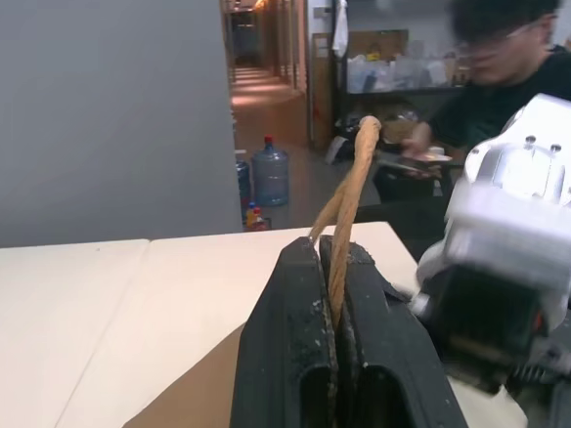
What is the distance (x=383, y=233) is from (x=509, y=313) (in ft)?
1.696

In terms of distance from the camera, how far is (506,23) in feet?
2.883

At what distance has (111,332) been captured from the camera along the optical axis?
0.429 m

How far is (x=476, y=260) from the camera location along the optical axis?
140 millimetres

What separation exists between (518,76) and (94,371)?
105.8 centimetres

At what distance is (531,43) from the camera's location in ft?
2.953

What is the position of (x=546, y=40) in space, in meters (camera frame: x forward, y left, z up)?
(0.913, -0.622, 0.416)

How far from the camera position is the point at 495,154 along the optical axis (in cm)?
16.3

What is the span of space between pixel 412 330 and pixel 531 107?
0.583 feet

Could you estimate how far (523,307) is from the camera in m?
0.134

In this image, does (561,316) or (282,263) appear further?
(561,316)

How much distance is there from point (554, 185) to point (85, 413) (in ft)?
1.247

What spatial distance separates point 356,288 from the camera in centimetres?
6.8

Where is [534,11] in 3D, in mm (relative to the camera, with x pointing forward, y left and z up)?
(867, -564, 461)

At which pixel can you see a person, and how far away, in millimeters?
[507, 65], 922 millimeters

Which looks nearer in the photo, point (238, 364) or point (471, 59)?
point (238, 364)

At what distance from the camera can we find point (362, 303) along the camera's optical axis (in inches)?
2.58

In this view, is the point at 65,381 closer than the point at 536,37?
Yes
